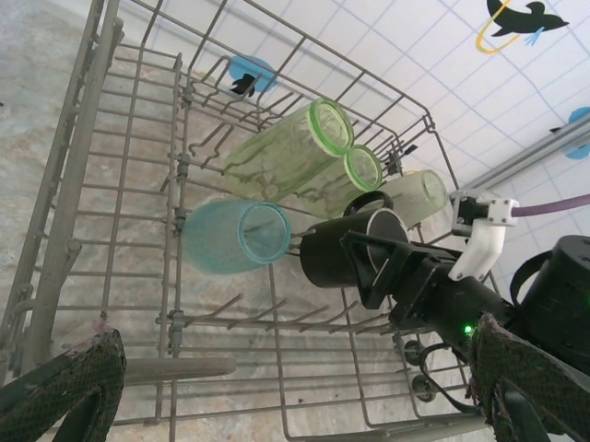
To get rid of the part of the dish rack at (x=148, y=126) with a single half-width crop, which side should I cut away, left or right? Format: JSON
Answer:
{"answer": "left"}
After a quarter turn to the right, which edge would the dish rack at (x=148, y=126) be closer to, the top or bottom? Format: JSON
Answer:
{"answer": "top"}
